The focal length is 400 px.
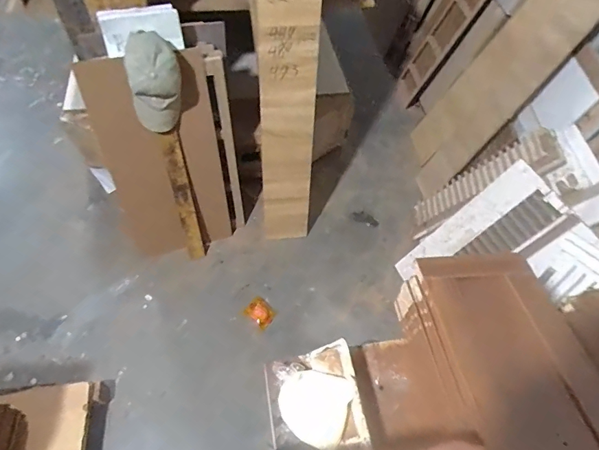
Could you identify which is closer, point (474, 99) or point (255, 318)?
point (255, 318)

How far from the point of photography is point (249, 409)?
1392mm

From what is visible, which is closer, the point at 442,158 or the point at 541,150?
the point at 541,150

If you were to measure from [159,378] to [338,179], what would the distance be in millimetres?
1229

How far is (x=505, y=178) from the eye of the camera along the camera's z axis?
1417mm

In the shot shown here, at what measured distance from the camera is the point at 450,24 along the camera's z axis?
2004 mm

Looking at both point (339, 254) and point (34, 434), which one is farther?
point (339, 254)

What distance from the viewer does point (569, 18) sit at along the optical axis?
53.49 inches

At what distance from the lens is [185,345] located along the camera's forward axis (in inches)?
58.87

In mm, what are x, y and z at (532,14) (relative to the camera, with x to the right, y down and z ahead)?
(858, -775, 1483)

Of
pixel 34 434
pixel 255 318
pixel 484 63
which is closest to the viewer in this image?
pixel 34 434

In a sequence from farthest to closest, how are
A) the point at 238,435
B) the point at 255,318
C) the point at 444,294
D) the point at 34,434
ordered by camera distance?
the point at 255,318 → the point at 238,435 → the point at 34,434 → the point at 444,294

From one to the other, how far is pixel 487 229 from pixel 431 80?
1.04 meters

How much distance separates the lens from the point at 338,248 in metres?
1.69

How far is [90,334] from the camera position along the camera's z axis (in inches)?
57.93

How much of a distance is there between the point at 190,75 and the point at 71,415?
1.08m

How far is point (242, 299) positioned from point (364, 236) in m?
0.65

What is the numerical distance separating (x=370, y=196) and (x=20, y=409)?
1550mm

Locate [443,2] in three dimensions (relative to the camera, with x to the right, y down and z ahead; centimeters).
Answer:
(73.3, -113.2, 205.2)

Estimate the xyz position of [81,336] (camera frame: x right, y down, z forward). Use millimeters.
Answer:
(-793, 406, 1465)

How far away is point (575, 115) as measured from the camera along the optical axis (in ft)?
4.45

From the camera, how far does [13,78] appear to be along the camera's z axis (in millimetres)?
1892

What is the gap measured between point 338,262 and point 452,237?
18.04 inches
